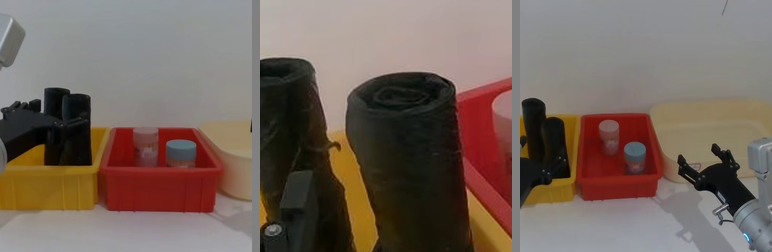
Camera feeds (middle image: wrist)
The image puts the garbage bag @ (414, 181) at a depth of 199mm.
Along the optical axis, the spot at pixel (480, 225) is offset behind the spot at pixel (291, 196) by 90mm.
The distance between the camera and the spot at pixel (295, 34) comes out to 431mm.
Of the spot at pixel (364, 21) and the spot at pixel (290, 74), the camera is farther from the spot at pixel (364, 21).
